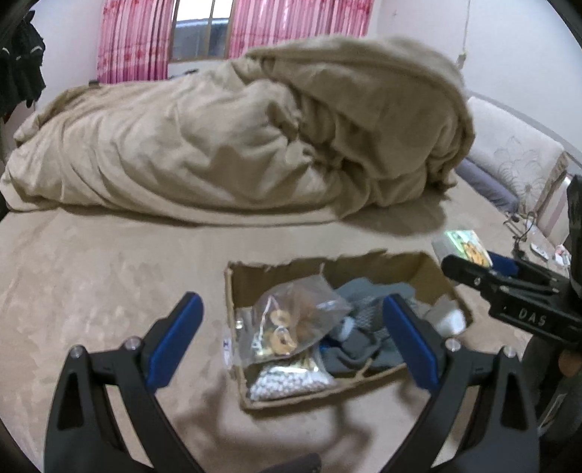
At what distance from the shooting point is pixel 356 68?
0.25 m

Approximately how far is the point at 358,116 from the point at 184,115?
0.875 feet

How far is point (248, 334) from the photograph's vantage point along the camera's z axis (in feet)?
0.51

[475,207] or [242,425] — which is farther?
[475,207]

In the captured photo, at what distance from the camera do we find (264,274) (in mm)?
217

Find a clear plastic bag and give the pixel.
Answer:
(293, 321)

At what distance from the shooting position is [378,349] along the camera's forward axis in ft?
0.65

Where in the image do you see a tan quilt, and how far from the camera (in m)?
(255, 141), 0.303 m

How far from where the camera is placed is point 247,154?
0.30 meters

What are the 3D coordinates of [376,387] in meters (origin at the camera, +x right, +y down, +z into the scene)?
(0.089, 0.159, 0.192)

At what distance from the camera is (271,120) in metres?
0.32

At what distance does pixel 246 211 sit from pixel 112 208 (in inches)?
9.93

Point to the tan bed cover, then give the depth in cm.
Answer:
(105, 272), 23.4 cm

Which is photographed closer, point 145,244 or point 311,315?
point 311,315

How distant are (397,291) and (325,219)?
0.20 meters

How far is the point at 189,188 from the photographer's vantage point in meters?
0.32

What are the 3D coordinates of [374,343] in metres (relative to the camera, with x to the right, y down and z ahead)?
(0.077, 0.099, 0.186)

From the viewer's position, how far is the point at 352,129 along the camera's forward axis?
33.9 centimetres

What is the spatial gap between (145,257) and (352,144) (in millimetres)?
363

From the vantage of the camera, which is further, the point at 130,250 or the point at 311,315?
the point at 130,250
